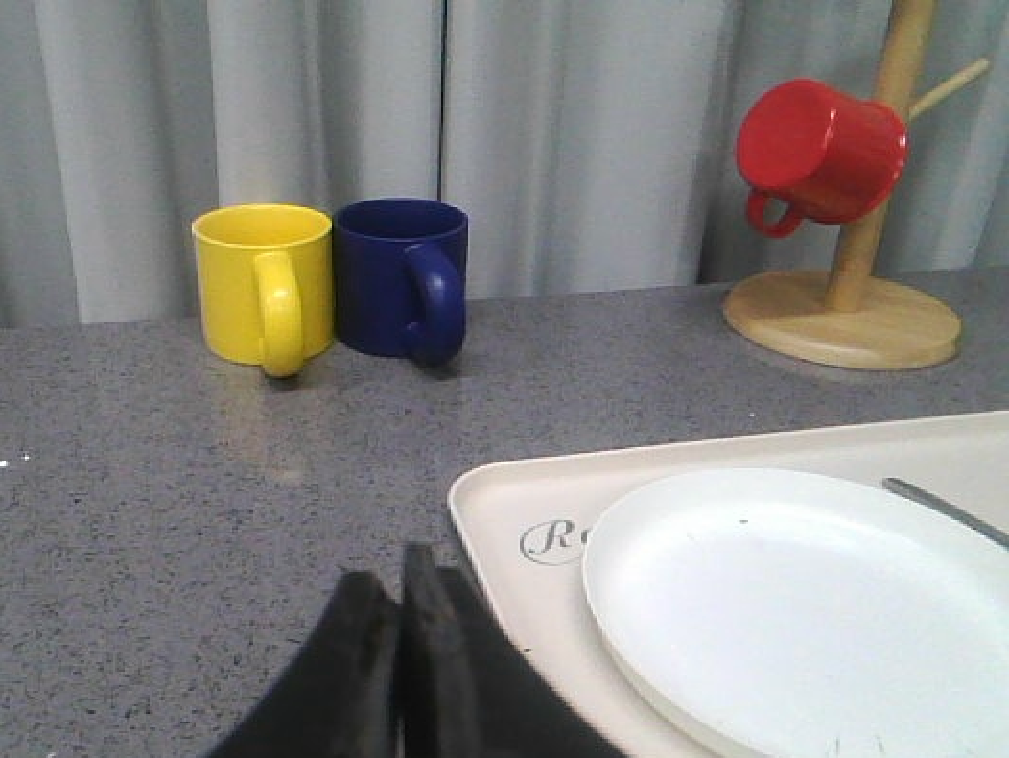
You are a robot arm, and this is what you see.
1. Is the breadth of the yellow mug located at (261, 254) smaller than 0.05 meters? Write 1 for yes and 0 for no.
0
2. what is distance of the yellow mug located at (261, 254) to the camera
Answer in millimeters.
562 millimeters or so.
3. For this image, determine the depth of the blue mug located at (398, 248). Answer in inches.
Roughly 22 inches.
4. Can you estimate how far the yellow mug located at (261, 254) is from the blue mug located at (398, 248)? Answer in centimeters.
Somewhere around 8 centimeters.
